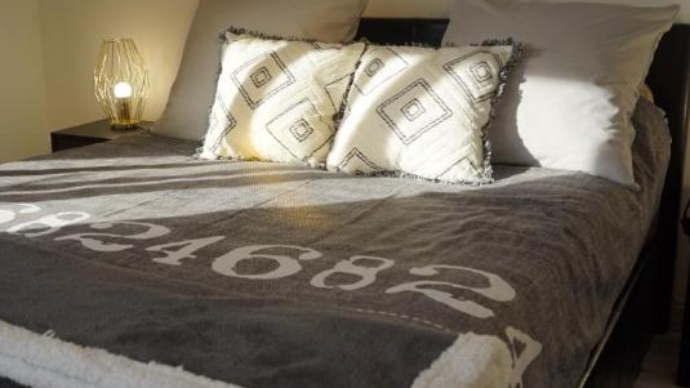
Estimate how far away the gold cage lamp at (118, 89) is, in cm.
355.1
